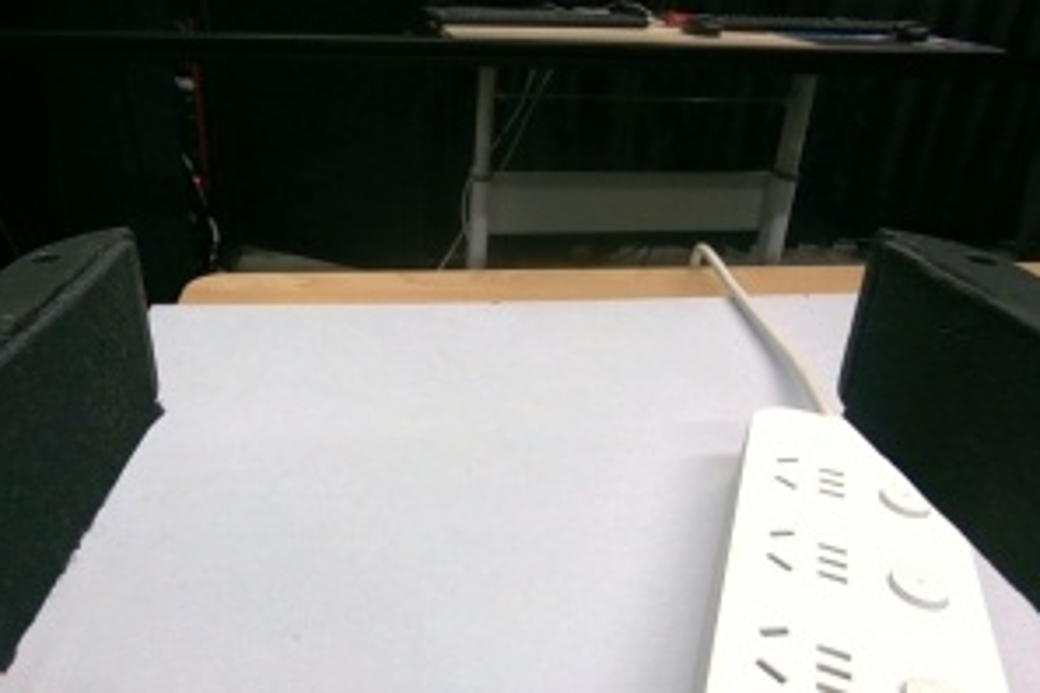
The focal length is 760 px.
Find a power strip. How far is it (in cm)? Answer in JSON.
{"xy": [852, 621], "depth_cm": 20.6}
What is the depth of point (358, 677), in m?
0.219
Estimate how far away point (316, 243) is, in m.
2.196
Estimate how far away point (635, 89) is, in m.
2.130
